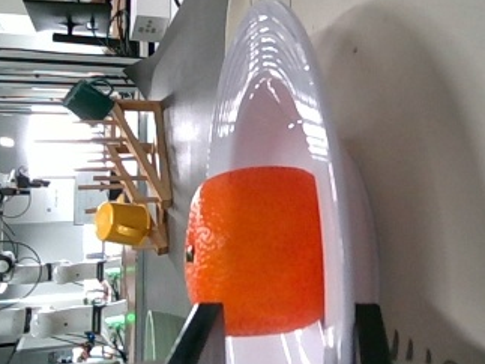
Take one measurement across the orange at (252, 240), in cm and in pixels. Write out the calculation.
Real size ≈ 6.2 cm
Edges: (250, 167), (256, 334)
Size in the image = √((256 − 250)² + (334 − 167)²) = 167 px
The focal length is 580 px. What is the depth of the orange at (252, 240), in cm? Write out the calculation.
Depth = focal length × real size / size in the image = 580 × 6.2 / 167 = 21.5 cm
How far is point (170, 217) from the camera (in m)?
0.90
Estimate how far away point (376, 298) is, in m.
0.19
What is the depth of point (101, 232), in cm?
96.4
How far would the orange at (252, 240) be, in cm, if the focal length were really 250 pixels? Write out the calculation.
Depth = focal length × real size / size in the image = 250 × 6.2 / 167 = 9.3 cm
